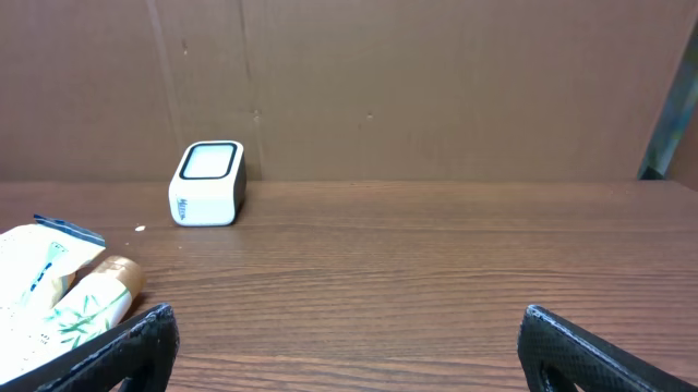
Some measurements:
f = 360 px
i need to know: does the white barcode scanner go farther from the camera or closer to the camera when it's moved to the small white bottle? closer
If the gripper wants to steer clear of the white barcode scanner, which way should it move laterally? right
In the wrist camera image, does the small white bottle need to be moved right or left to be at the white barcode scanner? right
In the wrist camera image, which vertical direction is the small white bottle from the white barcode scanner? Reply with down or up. down
